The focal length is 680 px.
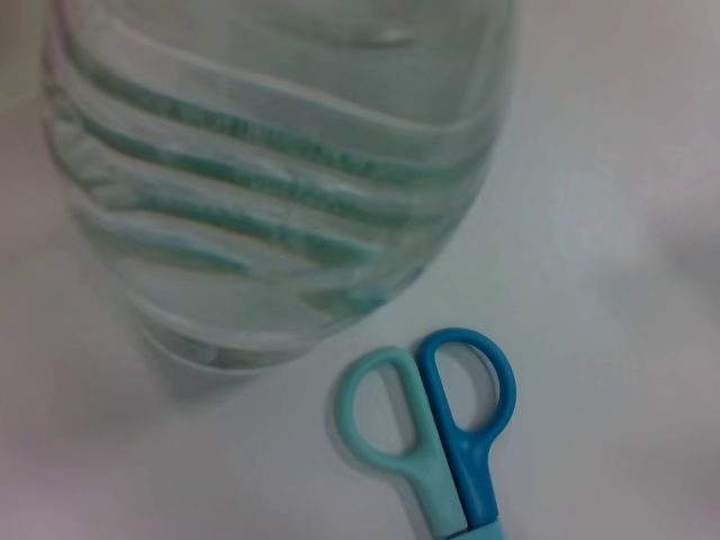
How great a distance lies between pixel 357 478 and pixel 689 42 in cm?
19.3

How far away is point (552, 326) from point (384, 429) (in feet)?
0.21

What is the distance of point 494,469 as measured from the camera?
0.666 ft

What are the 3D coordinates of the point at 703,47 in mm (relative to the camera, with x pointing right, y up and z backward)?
(127, 82, -250)

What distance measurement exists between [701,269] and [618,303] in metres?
0.03

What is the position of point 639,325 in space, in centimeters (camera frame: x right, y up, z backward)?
(9.2, -1.7, -22.2)

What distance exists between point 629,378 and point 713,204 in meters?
0.07

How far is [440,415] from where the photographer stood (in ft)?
0.65

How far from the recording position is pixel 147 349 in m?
0.19

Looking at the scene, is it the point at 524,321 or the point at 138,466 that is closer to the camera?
the point at 138,466

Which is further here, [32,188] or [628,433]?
[628,433]

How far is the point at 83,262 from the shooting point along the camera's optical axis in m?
0.19

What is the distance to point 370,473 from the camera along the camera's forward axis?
19.5cm

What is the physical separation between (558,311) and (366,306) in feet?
0.21

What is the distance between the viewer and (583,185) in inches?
8.97

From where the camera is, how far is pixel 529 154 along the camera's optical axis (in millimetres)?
226

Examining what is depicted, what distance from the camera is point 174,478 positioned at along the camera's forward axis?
184mm

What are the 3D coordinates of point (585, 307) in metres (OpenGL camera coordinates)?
(0.074, -0.011, -0.219)

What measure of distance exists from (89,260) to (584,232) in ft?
0.50

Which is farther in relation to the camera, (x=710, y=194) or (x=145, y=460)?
(x=710, y=194)

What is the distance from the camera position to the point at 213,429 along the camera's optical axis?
0.19m
